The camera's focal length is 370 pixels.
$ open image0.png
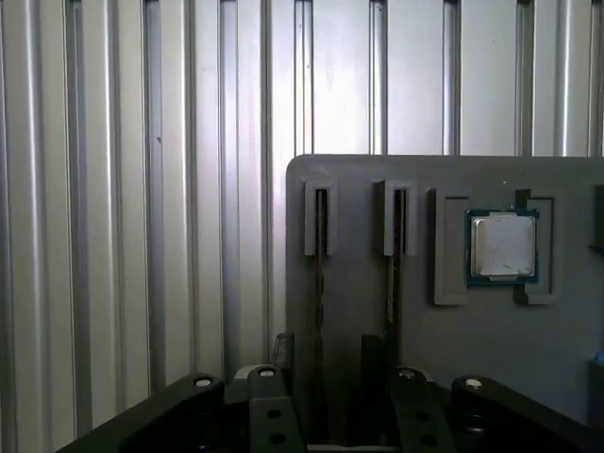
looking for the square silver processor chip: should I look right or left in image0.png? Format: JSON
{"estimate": "right"}

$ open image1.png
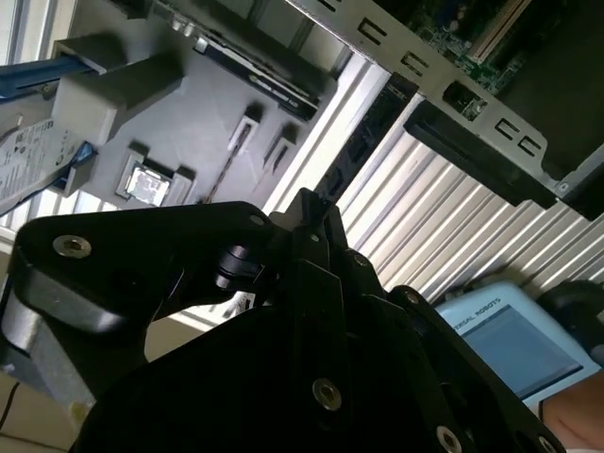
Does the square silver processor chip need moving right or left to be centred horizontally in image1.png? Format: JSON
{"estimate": "right"}

